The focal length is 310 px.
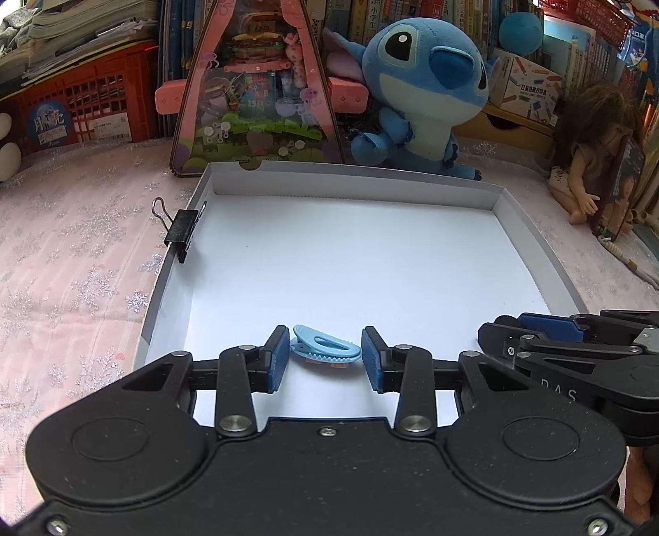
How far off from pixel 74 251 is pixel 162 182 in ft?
0.375

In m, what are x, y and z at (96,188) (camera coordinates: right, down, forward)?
(-0.246, -0.076, 0.254)

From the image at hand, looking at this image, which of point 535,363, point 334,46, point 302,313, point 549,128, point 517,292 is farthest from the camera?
point 549,128

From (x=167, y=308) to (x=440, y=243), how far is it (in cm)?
21.5

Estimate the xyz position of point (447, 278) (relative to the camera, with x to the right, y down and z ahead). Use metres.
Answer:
(0.093, 0.014, 0.226)

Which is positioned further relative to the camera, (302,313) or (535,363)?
(302,313)

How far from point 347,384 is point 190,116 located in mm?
267

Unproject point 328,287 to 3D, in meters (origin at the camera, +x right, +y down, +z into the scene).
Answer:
(0.000, 0.018, 0.206)

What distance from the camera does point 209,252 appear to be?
21.2 centimetres

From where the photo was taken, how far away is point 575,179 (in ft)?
1.103

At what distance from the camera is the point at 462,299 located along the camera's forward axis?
21.2cm

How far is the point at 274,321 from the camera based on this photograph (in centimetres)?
18.1

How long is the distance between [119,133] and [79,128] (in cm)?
7.4

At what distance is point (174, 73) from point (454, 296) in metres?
0.393

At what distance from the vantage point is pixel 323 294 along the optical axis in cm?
20.1

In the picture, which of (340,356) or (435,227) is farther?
(435,227)

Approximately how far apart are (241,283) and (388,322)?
99mm

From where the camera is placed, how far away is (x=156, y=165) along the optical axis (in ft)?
0.956

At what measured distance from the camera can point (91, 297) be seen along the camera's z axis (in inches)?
6.67

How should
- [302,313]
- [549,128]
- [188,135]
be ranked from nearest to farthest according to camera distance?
[302,313], [188,135], [549,128]

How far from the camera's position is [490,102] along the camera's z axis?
0.381 metres

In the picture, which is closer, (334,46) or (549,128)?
(334,46)

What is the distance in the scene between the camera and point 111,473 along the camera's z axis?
0.036 m
